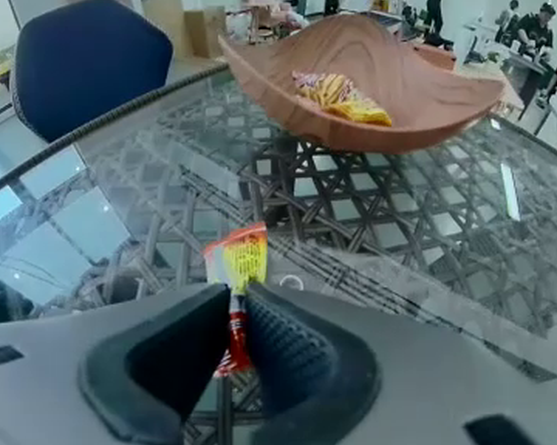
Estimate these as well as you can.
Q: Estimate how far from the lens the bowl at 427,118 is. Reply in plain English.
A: 20.1 centimeters, roughly.
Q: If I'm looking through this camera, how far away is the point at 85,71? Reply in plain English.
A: I'd say 38.6 centimeters.
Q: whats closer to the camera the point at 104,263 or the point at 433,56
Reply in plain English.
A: It's the point at 104,263.
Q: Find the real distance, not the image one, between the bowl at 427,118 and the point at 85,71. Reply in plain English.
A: Roughly 71.6 centimeters in a straight line.
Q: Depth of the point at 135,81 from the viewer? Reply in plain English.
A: That's 51.2 centimeters.
